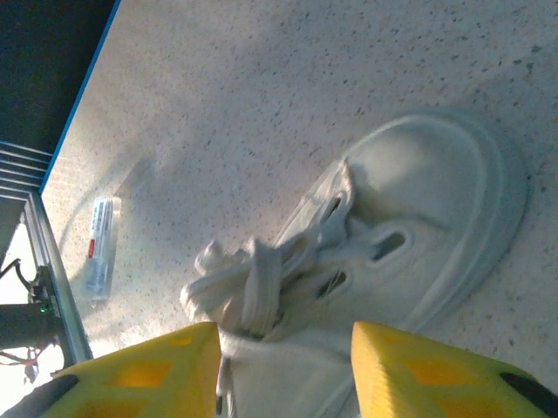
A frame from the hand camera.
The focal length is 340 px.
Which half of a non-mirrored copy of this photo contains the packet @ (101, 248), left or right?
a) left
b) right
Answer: a) left
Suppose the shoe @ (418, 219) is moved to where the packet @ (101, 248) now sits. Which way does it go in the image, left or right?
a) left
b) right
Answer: a) left
